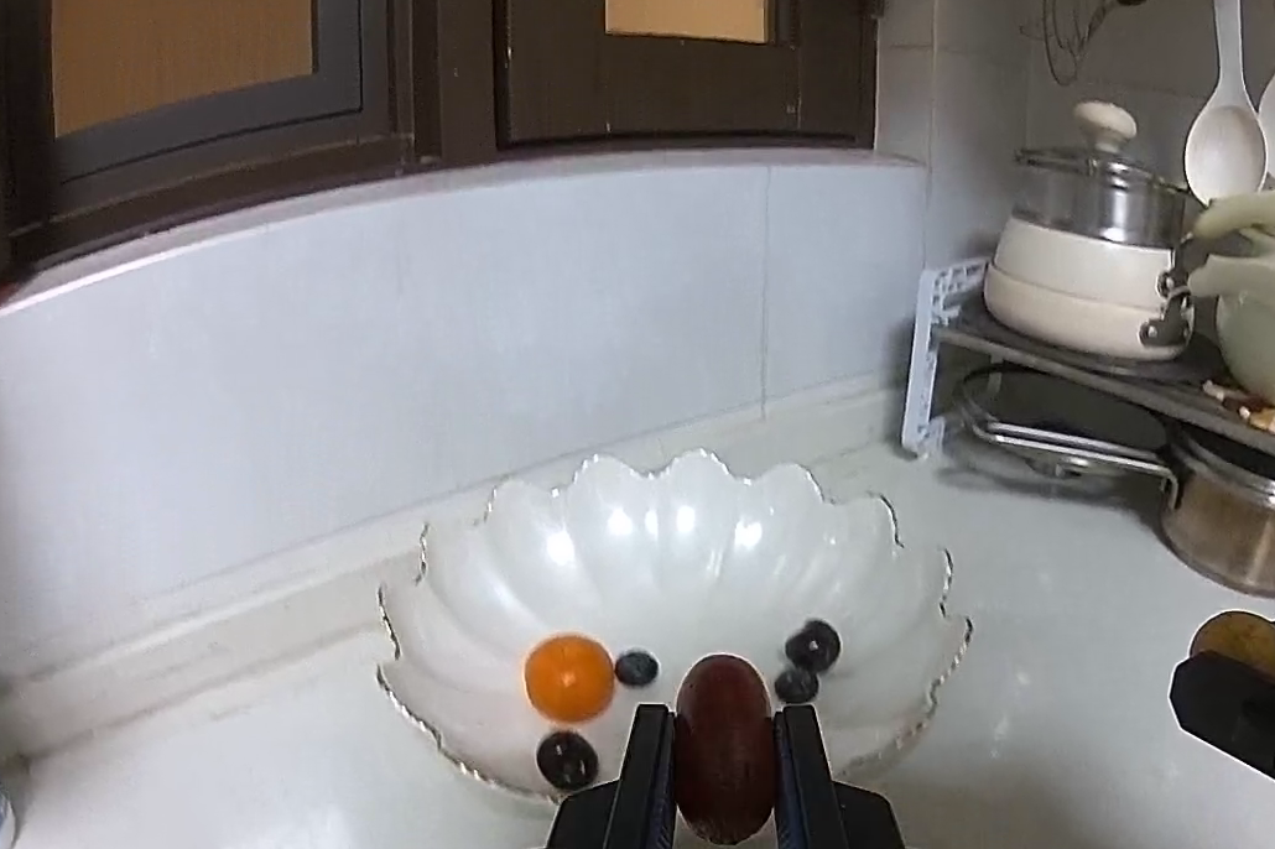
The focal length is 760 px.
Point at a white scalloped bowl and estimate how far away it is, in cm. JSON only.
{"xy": [693, 560], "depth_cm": 46.9}
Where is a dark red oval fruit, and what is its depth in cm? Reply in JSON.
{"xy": [728, 772], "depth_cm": 11.3}
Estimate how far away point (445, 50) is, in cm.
38.5
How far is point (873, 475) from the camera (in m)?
0.622
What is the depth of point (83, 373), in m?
0.280
